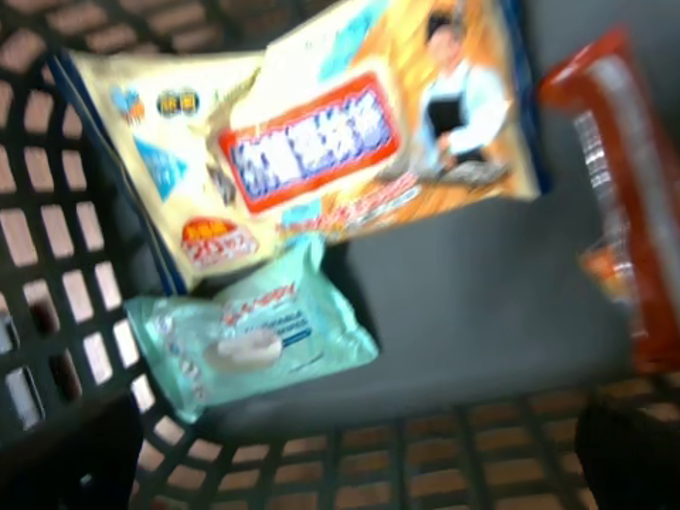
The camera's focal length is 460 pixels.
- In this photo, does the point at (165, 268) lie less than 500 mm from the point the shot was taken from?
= Yes.
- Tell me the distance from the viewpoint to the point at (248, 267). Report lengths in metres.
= 0.257
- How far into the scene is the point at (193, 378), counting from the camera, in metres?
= 0.266
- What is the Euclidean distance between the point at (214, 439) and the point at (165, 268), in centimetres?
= 11.3
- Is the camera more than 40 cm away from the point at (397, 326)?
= No.
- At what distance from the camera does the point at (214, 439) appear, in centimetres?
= 28.7
